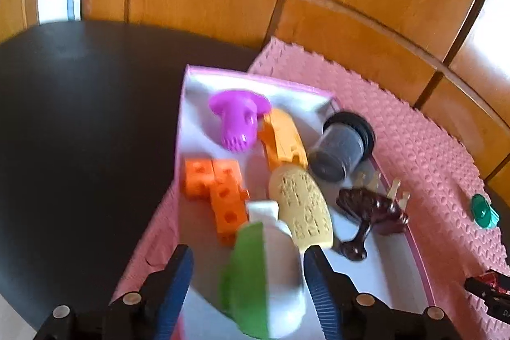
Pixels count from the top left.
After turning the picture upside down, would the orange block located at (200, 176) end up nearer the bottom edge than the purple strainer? No
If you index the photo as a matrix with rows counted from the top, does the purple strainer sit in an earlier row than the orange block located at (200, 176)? Yes
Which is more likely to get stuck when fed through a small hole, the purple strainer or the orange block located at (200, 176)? The purple strainer
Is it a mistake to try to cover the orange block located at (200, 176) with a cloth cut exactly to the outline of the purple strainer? No
